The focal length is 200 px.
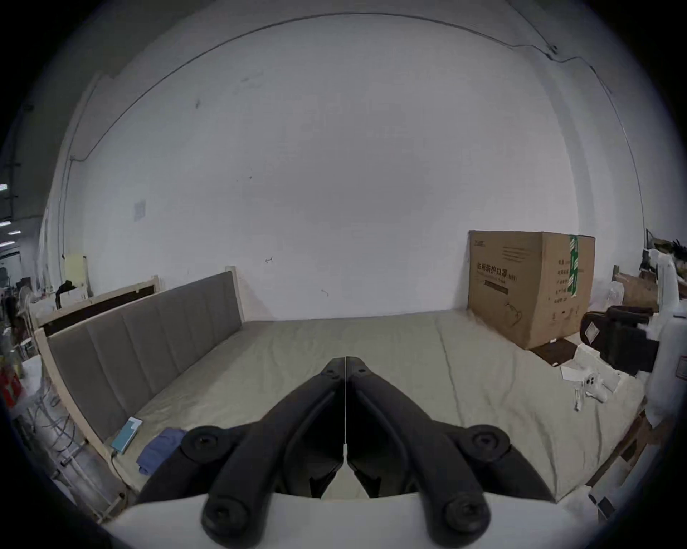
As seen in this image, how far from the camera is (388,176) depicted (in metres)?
1.069

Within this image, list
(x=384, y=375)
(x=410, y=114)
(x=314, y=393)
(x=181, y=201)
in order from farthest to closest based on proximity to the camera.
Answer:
1. (x=181, y=201)
2. (x=410, y=114)
3. (x=384, y=375)
4. (x=314, y=393)

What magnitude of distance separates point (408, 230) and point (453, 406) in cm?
93.3

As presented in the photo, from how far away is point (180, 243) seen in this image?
120.1 centimetres

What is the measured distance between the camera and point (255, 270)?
121.0 centimetres

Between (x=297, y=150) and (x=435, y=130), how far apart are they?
0.874m

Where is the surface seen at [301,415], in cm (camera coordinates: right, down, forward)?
(-1.5, 5.1, 6.2)

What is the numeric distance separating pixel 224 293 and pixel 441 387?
115.9 cm

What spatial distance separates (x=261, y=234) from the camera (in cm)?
116.7

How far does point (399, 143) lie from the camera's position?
1.021m

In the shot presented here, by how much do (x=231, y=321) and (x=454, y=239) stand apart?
144.3 centimetres

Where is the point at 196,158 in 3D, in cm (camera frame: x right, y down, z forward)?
(-108.1, -86.0, 107.8)

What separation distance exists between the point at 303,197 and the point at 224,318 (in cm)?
83.7

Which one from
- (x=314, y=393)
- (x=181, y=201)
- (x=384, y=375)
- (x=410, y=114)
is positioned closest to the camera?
(x=314, y=393)

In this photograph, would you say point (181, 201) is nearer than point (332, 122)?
No

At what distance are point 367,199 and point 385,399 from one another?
114.5 centimetres

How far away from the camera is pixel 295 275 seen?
120.4 cm

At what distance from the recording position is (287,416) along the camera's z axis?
0.198 feet

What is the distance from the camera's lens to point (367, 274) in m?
1.183

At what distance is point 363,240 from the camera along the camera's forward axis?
45.18 inches

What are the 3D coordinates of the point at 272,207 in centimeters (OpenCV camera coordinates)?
(-42.7, -41.1, 113.4)

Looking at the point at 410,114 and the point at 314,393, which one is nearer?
the point at 314,393
